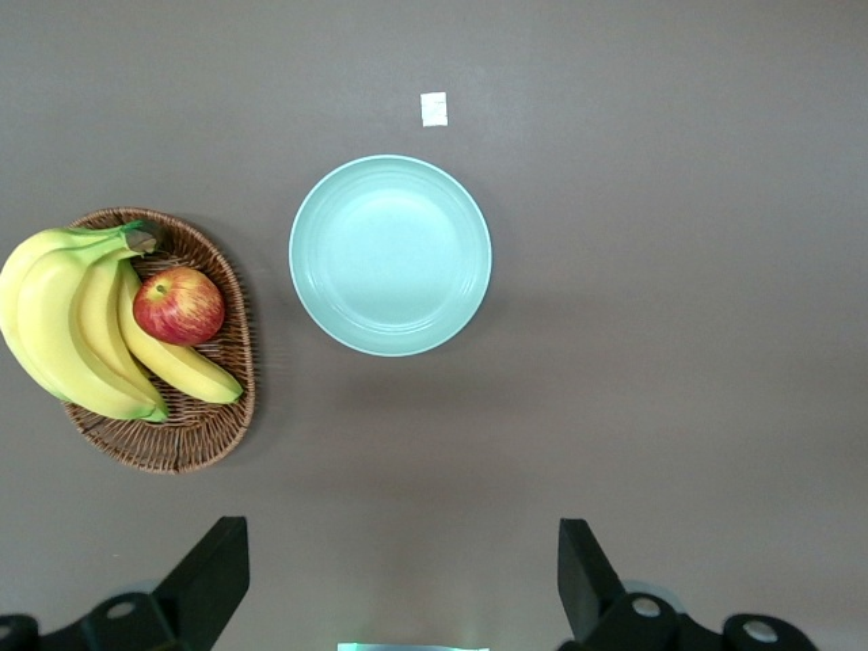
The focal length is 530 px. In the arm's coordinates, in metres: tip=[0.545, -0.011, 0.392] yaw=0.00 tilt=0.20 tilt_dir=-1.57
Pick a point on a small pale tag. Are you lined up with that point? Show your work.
Small pale tag: at (434, 109)
Spot straight below the gripper: (427, 284)
Error right in the picture ≈ 0.011 m
Error up in the picture ≈ 0.168 m
Picture right, in the arm's axes = (cos(yaw), sin(yaw)) = (cos(0.00), sin(0.00)) = (1.000, 0.000)
Picture up, in the arm's axes = (-sin(yaw), cos(yaw)) = (0.000, 1.000)
Move = error right · picture right + error up · picture up = 0.011 · (1.000, 0.000) + 0.168 · (0.000, 1.000) = (0.011, 0.168) m
Target = tip + move = (0.545, -0.011) + (0.011, 0.168) = (0.556, 0.157) m
Length of the move = √(0.011² + 0.168²) = 0.168 m
Lined up (within 0.02 m)? 0.168 ≥ 0.02, so no
